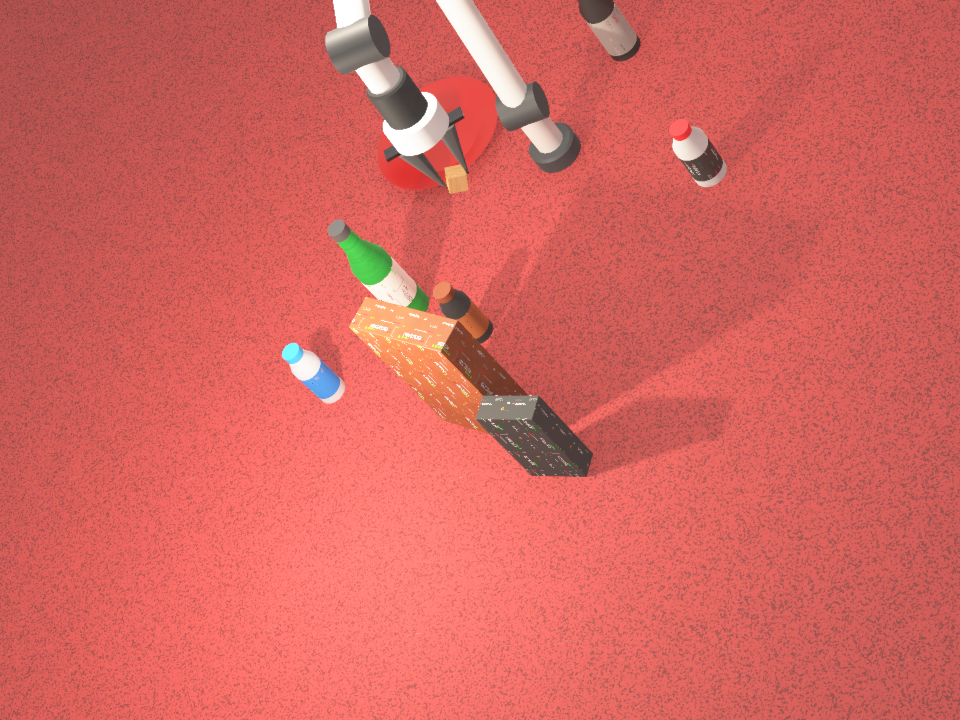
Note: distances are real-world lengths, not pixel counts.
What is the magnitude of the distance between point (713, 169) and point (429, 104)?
0.53m

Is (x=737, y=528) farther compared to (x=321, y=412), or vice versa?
(x=321, y=412)

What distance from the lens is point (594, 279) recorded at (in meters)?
3.29

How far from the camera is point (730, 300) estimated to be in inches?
123.95

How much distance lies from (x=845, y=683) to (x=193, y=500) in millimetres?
1170

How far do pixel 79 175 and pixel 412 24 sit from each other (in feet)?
2.31

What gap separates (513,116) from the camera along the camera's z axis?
334.7 centimetres

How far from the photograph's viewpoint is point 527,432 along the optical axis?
9.935ft

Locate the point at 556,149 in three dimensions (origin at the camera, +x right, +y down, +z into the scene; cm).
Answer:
(11.9, -32.8, 342.1)

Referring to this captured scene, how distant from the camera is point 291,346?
335.2 centimetres

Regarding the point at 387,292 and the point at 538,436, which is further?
the point at 387,292

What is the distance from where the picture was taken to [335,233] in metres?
3.27

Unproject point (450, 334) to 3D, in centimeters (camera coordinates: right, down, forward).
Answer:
(-4.0, -3.5, 299.2)

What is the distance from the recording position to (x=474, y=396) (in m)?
3.10

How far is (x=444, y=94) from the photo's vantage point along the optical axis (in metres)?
3.64

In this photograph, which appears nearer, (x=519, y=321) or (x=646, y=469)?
(x=646, y=469)

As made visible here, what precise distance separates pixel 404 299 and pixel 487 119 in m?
0.37
